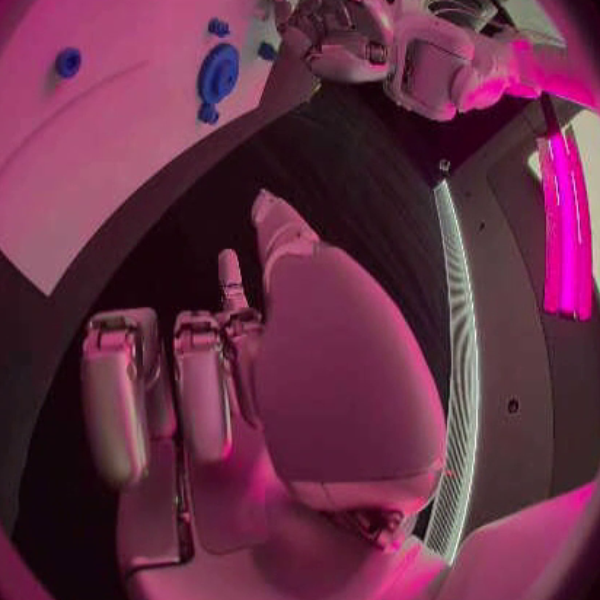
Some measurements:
Input: Is pixel <178, 95> nearer to the camera than pixel <198, 137>, or the other way round?
Output: pixel <178, 95>
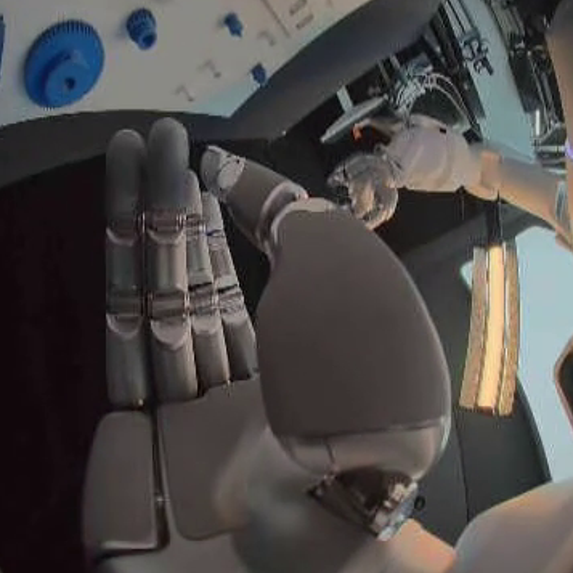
Input: Is pixel <422, 264> nearer to the camera than pixel <103, 82>, or the other way round?
Output: pixel <103, 82>
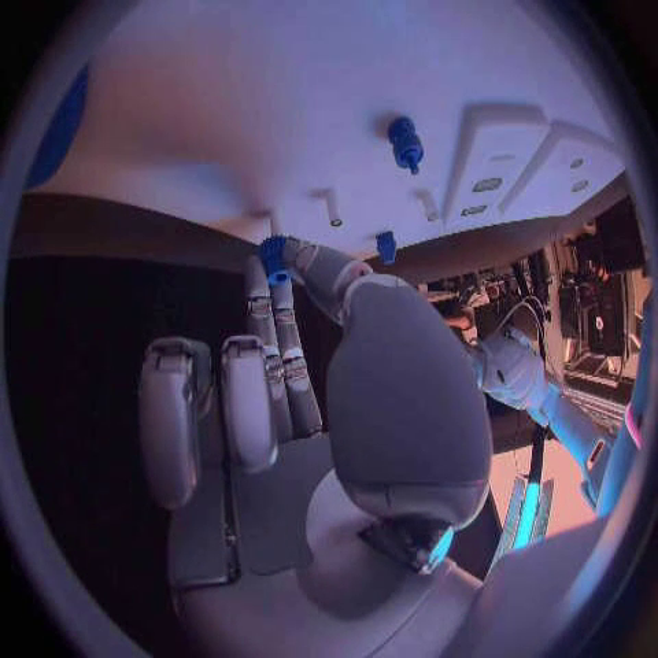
Input: Is pixel <359, 180> nearer to the camera than pixel <306, 218>, or the other way round?
Output: pixel <359, 180>
